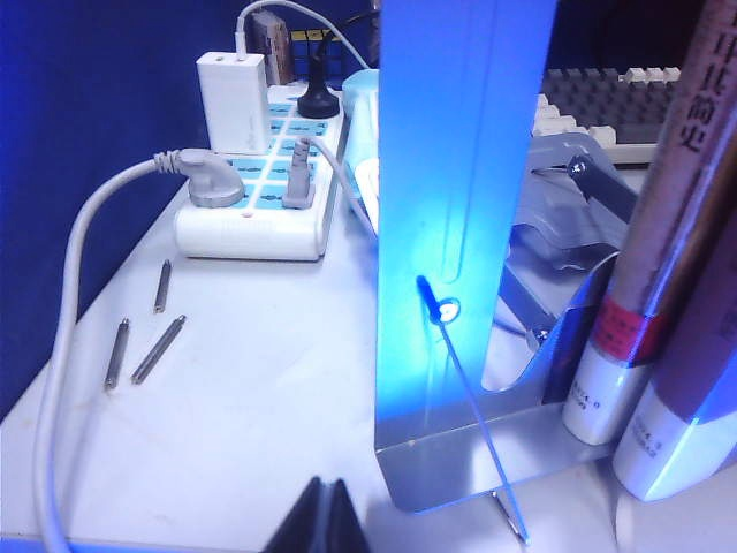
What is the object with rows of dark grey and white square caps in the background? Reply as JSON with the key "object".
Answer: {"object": "keyboard"}
nearer the camera? the point at (101, 508) or the power strip at (260, 190)
Answer: point at (101, 508)
Say the depth of the point at (320, 278). Answer in inches. Number only.
Answer: 14.1
In this image, is the point at (576, 144) over 29 in away from the camera?
Answer: no
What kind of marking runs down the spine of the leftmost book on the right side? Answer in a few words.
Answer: Dark Chinese characters
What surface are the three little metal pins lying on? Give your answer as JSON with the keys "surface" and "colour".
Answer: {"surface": "tabletop", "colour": "white"}
what is distance between the point at (678, 209) and the point at (576, 144)
Answer in inches. Number only.
Answer: 10.2
